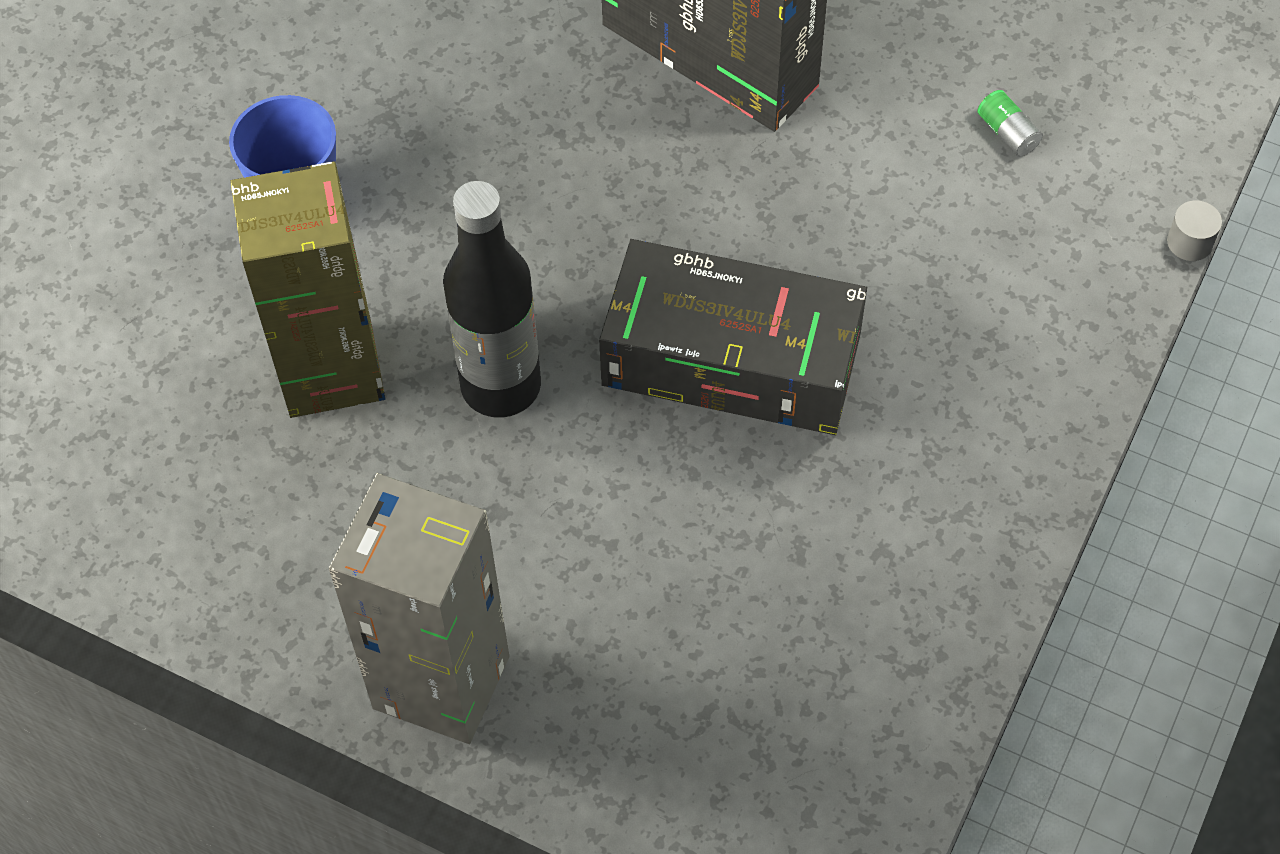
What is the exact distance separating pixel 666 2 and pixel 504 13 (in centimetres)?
16.3

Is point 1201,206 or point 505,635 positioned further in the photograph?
point 1201,206

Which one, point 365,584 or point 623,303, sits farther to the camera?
point 623,303

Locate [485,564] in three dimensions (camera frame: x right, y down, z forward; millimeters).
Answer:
(-96, 85, 1345)

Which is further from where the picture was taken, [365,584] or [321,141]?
[321,141]

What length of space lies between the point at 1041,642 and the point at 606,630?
30.0cm

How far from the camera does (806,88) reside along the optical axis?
5.629 feet

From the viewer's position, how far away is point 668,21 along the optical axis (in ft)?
5.58

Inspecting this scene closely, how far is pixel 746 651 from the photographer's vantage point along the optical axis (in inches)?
58.85

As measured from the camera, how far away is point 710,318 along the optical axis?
1.55 m

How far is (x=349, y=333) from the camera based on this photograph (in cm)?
151.1

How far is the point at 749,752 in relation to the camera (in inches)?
57.42

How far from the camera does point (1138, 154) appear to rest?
66.90 inches

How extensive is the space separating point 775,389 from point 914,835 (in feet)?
1.08

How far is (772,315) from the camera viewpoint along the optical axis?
155.2cm

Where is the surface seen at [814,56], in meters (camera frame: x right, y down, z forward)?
(0.136, -0.289, 1.691)

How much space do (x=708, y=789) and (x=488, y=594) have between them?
20.8cm
